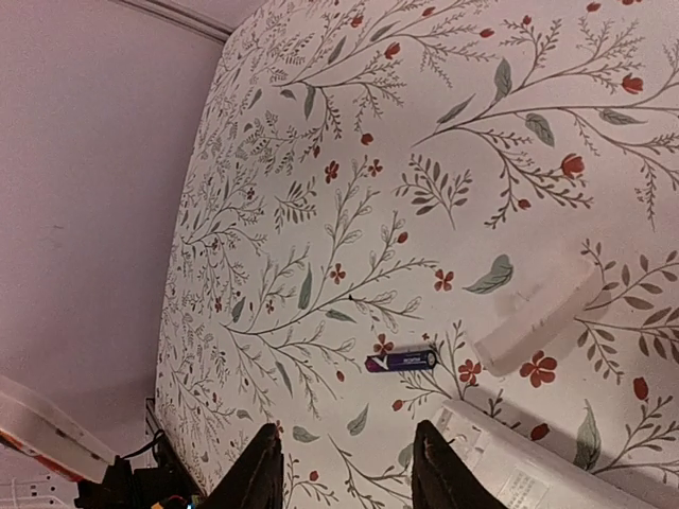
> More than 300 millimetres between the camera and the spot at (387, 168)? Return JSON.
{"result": false}
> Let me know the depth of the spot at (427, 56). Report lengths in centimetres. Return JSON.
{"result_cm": 21.6}
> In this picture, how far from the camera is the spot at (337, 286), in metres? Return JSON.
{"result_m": 0.245}
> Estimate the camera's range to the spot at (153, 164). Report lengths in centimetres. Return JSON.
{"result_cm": 57.1}
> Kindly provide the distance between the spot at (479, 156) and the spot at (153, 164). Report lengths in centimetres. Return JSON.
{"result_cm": 57.4}
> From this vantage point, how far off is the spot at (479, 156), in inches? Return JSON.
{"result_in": 7.0}
